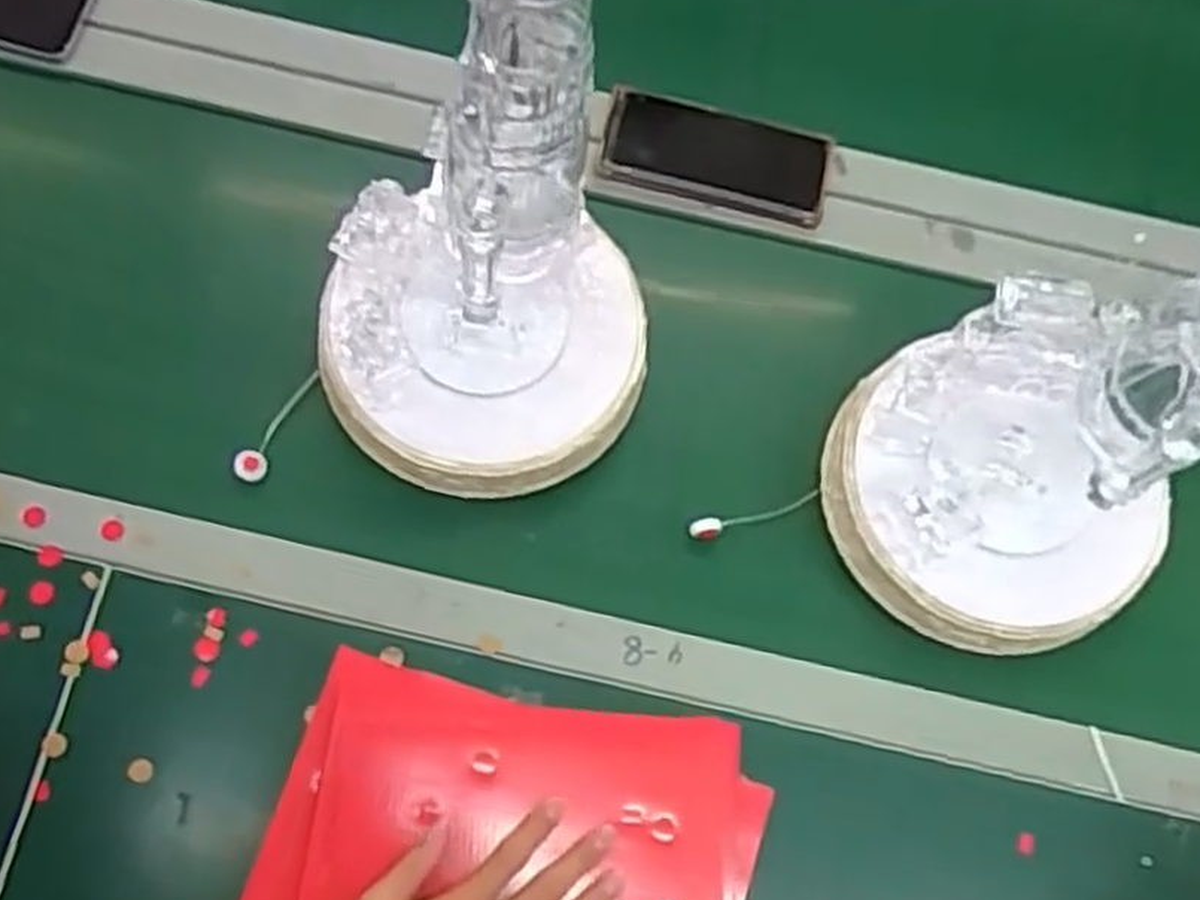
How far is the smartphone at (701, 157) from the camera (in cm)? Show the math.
Edges: (605, 129), (824, 186)
Actual span across the line of sight ≈ 16.0 cm
Span in pixels = √((824 − 605)² + (186 − 129)²) = 226 px
Focal length ≈ 1060 px
Distance from the camera = focal length × actual span / span in pixels = 1060 × 16.0 / 226 = 75.0 cm
